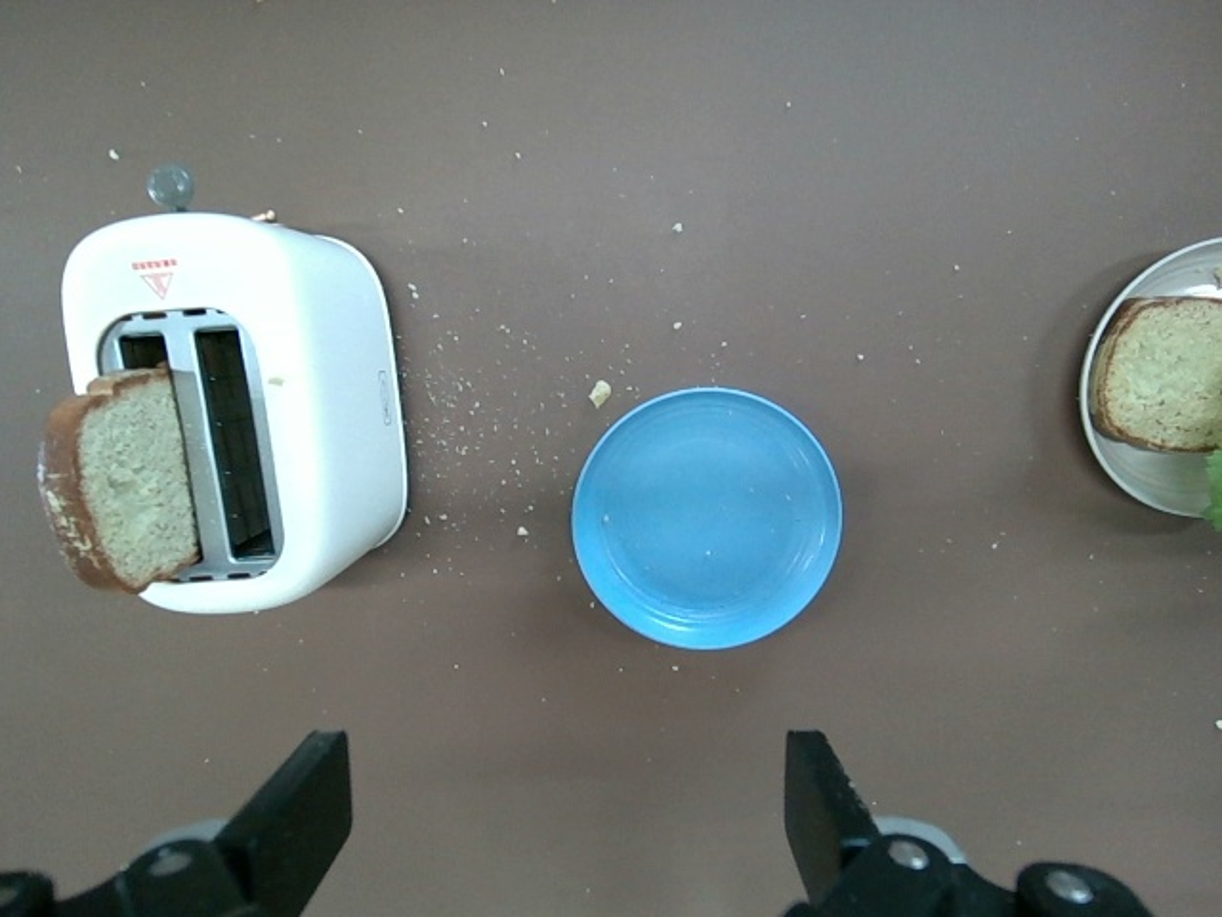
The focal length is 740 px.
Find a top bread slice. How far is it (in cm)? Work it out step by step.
Location: (111, 457)
Opposite edges: (98, 378), (130, 590)
Apparent span = sqrt((130 - 98)^2 + (590 - 378)^2) = 214 px
Real span ≈ 10.4 cm
Depth = focal length * real span / apparent span = 740 * 10.4 / 214 = 36.0 cm
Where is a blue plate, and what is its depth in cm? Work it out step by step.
Location: (707, 501)
Opposite edges: (573, 518), (841, 518)
Apparent span = 841 - 573 = 268 px
Real span ≈ 19.6 cm
Depth = focal length * real span / apparent span = 740 * 19.6 / 268 = 54.1 cm
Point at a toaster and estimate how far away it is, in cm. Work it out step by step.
Location: (264, 316)
Opposite edges: (213, 214), (263, 609)
Apparent span = sqrt((263 - 213)^2 + (609 - 214)^2) = 398 px
Real span ≈ 21.5 cm
Depth = focal length * real span / apparent span = 740 * 21.5 / 398 = 40.0 cm
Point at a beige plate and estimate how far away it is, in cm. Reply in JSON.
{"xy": [1169, 482], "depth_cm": 54.1}
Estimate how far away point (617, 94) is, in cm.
51.5
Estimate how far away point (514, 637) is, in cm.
58.6
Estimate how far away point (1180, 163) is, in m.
0.516
